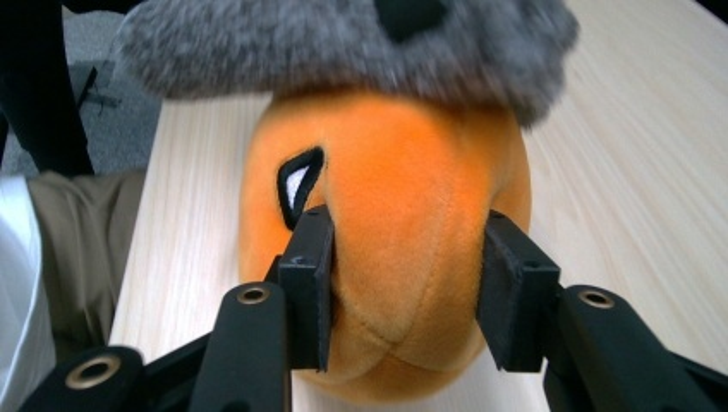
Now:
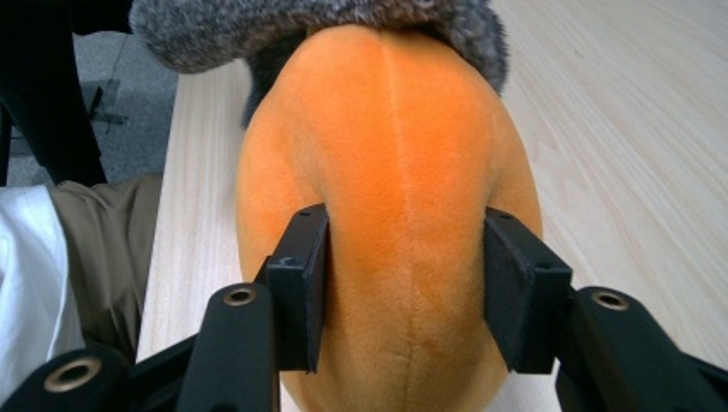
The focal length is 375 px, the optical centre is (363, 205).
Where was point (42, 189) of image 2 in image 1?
[19, 181]
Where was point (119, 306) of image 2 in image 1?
[94, 307]
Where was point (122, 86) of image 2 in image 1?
[118, 68]
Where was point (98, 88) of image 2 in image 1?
[93, 68]
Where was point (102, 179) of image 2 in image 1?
[87, 167]
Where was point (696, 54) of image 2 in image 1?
[693, 84]
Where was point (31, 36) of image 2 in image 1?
[17, 20]
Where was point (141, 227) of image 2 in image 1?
[122, 226]
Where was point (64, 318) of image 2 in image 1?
[33, 319]
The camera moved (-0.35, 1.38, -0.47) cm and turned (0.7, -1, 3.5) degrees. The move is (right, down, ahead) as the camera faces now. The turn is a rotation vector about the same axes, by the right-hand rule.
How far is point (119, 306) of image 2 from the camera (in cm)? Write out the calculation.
In image 1: (94, 307)
Lens distortion: small
Without the rotation = (94, 307) rotated by (-0.7, 1, -3.5) degrees = (110, 327)
Disparity in y = 327 - 306 = 21 px
Pixels from centre = 327 - 205 = 122 px
Depth = (focal length * move down - pixels from centre * move ahead) / disparity = (375 * 1.38 - 122 * (-0.47)) / 21 = (517.5 - (-57.34)) / 21 = 574.84 / 21 = 27.4 cm
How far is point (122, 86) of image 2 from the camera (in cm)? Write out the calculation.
In image 1: (118, 68)
Lens distortion: small
Without the rotation = (118, 68) rotated by (-0.7, 1, -3.5) degrees = (121, 89)
Disparity in y = 89 - 86 = 3 px, too small to triangulate
Estimated depth: about 130.2 cm
